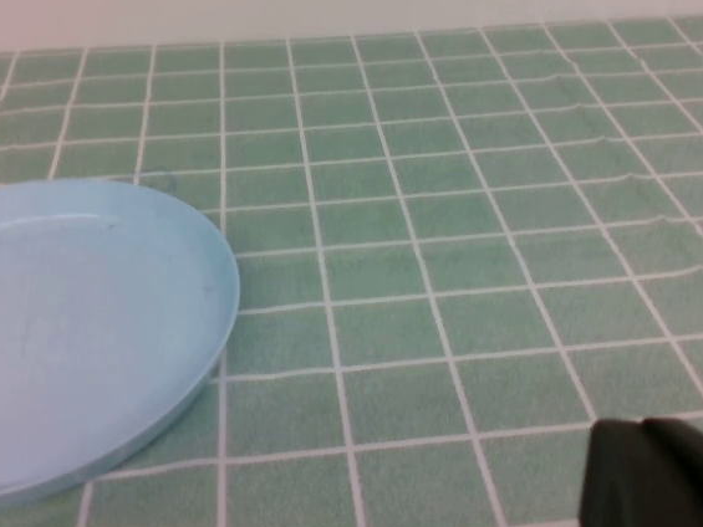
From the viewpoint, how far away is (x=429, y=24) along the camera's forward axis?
58.6 centimetres

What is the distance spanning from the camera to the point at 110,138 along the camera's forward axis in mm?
458

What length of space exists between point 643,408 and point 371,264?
138mm

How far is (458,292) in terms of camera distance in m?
0.358

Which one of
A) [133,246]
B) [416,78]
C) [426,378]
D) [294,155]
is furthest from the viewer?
[416,78]

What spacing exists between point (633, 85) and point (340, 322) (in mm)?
302

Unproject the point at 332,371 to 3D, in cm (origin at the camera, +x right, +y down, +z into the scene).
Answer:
(-0.8, 4.6, 31.9)

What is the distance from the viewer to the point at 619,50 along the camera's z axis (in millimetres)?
557

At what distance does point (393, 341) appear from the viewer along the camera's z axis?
333mm

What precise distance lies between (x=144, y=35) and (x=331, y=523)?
0.421 m

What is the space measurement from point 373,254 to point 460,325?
6.2 cm

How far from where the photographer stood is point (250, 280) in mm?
362

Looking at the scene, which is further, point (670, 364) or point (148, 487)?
point (670, 364)

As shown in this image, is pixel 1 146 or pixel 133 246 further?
pixel 1 146

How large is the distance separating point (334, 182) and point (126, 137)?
0.136 m

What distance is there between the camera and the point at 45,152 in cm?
44.6

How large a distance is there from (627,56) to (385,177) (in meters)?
0.238

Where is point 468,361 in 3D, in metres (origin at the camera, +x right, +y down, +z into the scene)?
(0.050, 0.042, 0.325)

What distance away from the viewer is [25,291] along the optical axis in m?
0.351

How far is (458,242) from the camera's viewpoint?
1.265 ft

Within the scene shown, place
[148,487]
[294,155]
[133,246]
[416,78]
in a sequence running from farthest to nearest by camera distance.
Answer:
[416,78], [294,155], [133,246], [148,487]

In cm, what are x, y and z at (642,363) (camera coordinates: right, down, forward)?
(12.4, 4.3, 32.6)

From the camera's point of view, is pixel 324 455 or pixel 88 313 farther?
pixel 88 313
